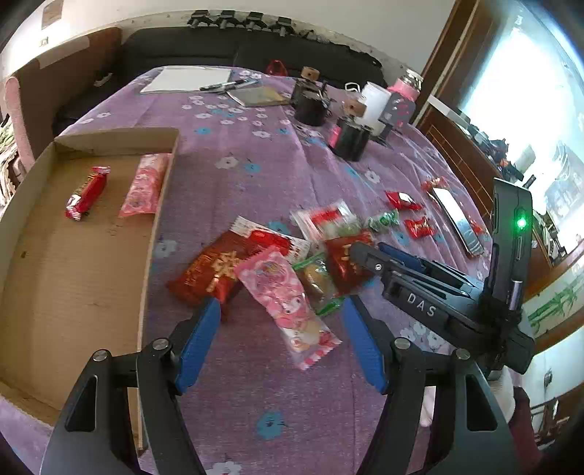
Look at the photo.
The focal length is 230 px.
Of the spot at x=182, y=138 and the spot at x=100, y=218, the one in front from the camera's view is the spot at x=100, y=218.
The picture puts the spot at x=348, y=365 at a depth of 16.0 cm.
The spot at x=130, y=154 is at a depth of 22.0 cm.
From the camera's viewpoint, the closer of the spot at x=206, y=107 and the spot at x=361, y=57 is the spot at x=206, y=107.
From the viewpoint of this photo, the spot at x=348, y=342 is 17.1 cm away.
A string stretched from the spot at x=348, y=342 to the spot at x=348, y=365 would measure 2.0 cm.
